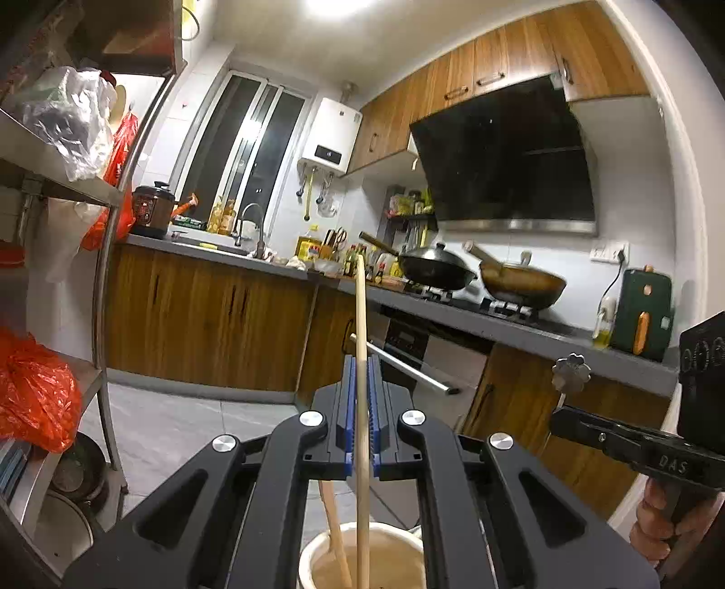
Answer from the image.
Camera distance of the point at 261,310 in meters?
Its depth is about 1.35 meters.
Can you tell how far the point at 529,425 is from the camera in meters?
Close to 0.44 meters.
Tell me which of the point at 260,150 and the point at 186,131 is more distant from the lens.
The point at 260,150, by depth.
